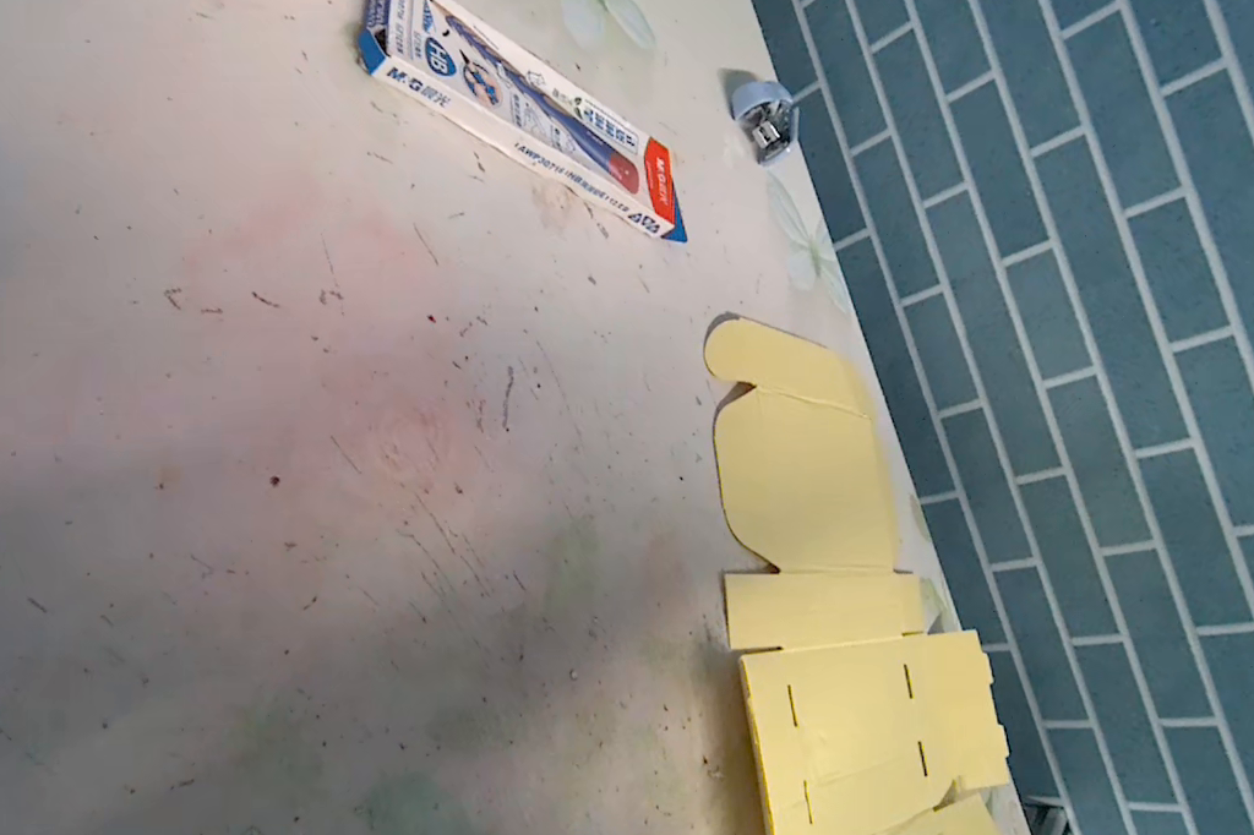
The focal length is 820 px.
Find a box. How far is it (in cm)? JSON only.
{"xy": [430, 48], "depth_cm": 36.0}
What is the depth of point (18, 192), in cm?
24.3
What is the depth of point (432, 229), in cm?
35.4
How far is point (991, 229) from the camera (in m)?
0.648
